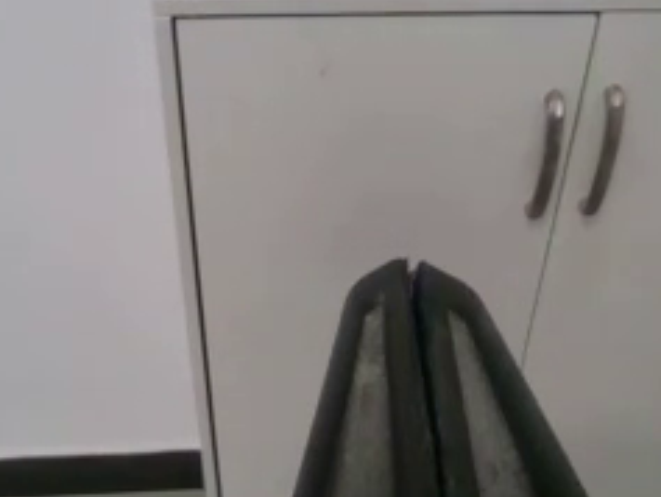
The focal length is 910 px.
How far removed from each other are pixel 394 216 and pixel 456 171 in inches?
1.87

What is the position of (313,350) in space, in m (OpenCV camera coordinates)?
(-0.012, 0.073, 0.643)

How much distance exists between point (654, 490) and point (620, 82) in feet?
1.380

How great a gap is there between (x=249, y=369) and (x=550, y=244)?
226mm

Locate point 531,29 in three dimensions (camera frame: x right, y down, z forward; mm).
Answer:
(111, -119, 516)

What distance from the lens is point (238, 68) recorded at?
505mm

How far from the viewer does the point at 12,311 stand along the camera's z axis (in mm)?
948

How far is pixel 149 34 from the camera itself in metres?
0.783

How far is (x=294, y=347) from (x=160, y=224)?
30.5 centimetres

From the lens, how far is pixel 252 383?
656mm

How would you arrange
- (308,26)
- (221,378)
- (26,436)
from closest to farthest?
(308,26), (221,378), (26,436)

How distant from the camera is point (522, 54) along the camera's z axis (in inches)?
20.59

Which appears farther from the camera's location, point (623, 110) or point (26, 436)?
point (26, 436)

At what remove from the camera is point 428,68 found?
1.710 ft

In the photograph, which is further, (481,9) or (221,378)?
(221,378)

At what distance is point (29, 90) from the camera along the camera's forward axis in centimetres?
80.4

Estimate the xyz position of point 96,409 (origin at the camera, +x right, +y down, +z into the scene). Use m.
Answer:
(-0.270, 0.186, 1.046)

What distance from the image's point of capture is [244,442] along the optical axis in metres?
0.695

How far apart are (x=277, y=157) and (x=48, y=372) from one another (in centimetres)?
57.4

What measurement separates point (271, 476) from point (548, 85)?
14.86 inches

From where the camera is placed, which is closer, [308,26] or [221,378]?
[308,26]

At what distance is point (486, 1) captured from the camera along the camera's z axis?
499 mm

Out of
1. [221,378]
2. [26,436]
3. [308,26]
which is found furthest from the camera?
[26,436]
